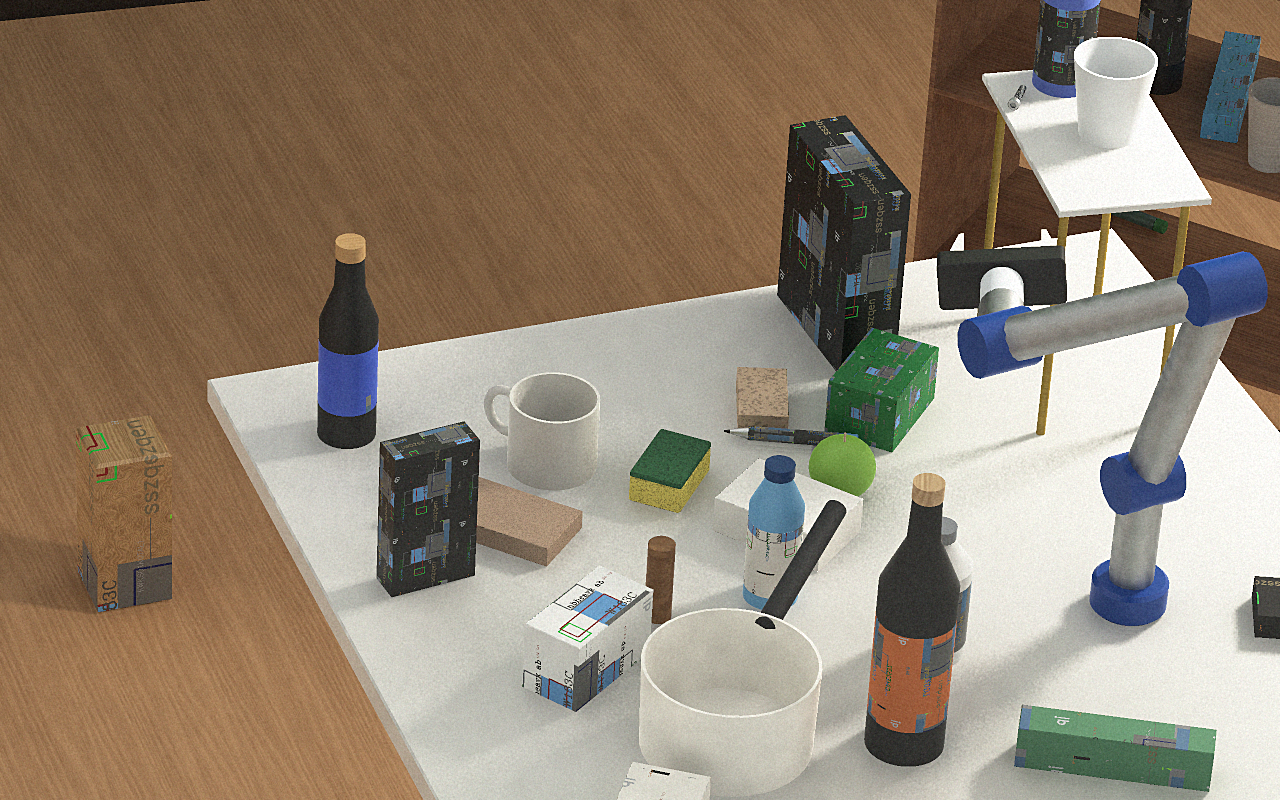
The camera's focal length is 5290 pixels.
How big is the depth gap between pixel (x=98, y=239) and the bottle at (x=348, y=353)? No need to be exact.
2.0 m.

How big is the depth gap between pixel (x=486, y=26) and the cylinder at (x=661, y=576)? No need to be exact.
2.7 m.

How big is the depth gap between pixel (x=383, y=340) and the cup at (x=1112, y=89)? No need to be exact.
1.8 m.

Estimate how far from the lens pixel (x=650, y=421) is. No need to be exact.
5.4 m.

From the camera's point of view, is pixel (x=886, y=664) more than 2.6 m away?
Yes.

Based on this photo, what's the distance between the cup at (x=1112, y=89) and the cylinder at (x=661, y=576)? No need to be exact.
0.7 m.

